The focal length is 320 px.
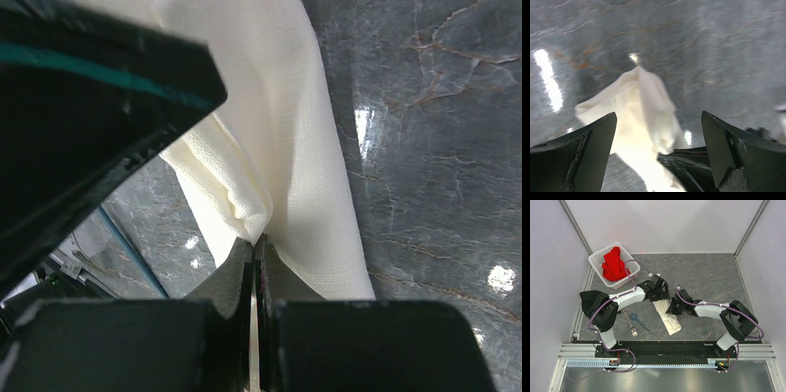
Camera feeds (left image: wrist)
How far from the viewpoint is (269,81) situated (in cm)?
12.1

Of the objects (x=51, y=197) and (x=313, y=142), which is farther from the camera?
(x=313, y=142)

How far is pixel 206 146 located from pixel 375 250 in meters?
0.085

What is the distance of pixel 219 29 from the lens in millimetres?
124

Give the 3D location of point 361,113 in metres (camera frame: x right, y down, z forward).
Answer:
(0.039, -0.032, 0.122)

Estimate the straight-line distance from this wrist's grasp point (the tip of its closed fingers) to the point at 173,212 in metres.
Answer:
0.093

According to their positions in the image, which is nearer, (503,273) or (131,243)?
(503,273)

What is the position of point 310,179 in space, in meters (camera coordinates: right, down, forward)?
(0.020, -0.007, 0.125)

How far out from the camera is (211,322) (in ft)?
0.128

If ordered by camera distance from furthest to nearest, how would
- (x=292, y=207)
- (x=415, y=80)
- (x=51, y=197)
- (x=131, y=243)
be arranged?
(x=131, y=243) > (x=292, y=207) > (x=415, y=80) > (x=51, y=197)

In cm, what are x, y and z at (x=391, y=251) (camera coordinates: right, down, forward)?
(5.6, 2.3, 13.5)

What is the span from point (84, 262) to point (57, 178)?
368 mm

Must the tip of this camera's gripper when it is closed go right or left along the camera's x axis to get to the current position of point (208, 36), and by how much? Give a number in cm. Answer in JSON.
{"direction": "left", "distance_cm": 1.8}

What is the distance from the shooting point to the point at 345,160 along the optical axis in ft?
0.435

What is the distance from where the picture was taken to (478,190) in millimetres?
108

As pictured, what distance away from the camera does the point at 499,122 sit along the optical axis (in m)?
0.098

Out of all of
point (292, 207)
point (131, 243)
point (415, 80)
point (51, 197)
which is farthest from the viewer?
point (131, 243)

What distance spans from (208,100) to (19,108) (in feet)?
0.097

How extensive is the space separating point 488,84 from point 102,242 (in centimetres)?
32.2

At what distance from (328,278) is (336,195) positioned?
0.128 feet

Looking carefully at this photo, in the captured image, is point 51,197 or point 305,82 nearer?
point 51,197

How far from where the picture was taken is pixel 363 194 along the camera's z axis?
0.133m

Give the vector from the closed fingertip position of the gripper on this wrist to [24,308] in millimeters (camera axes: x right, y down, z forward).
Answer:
(-275, 110, 222)

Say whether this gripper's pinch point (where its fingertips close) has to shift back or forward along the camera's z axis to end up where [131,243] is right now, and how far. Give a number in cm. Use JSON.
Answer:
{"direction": "forward", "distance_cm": 12.6}

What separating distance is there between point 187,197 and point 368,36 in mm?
137

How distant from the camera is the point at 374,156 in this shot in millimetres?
125

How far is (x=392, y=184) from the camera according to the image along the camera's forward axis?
0.409 ft
